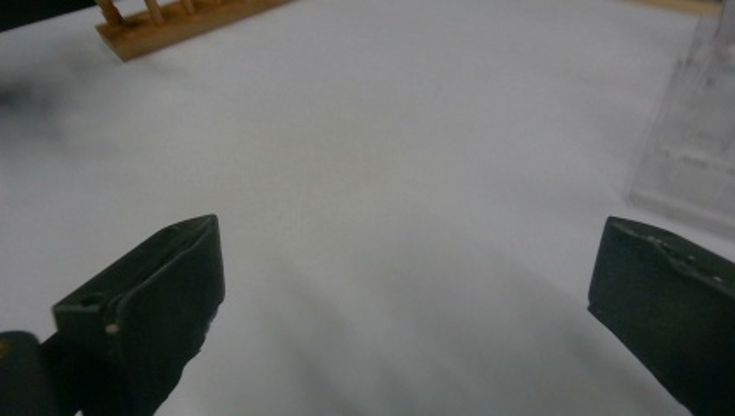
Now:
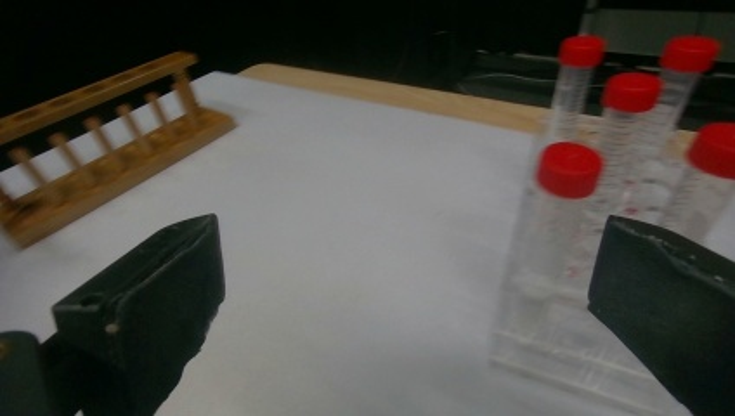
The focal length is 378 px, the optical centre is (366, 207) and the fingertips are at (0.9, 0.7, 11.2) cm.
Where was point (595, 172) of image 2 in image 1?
out of view
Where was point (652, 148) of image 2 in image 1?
out of view
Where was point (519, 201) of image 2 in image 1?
[668, 71]
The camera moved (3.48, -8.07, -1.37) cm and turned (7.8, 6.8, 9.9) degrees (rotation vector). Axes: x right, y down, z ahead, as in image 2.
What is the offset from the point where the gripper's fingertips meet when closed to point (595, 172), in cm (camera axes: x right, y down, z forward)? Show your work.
Same point in image 1: out of view, so can't triangulate
Estimated depth ≈ 12.6 cm
Right of the camera = (x − centre x) × depth / focal length = (595 − 366) × 12.6 / 378 = 7.6 cm
Down from the camera = (y − centre y) × depth / focal length = (172 − 207) × 12.6 / 378 = -1.2 cm
Offset = (right, down, depth) − fingertips = (7.6, -1.2, 12.6) − (0.9, 0.7, 11.2) = (6.7, -1.9, 1.4) cm
Between the fingers? no
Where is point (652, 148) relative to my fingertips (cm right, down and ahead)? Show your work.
Same point in image 1: out of view, so can't triangulate
Estimated depth ≈ 22.1 cm
Right of the camera ≈ 16.9 cm
Down from the camera ≈ -3.5 cm
Offset = (right, down, depth) − fingertips = (16.9, -3.5, 22.1) − (0.9, 0.7, 11.2) = (16.0, -4.2, 10.9) cm
Between the fingers? no
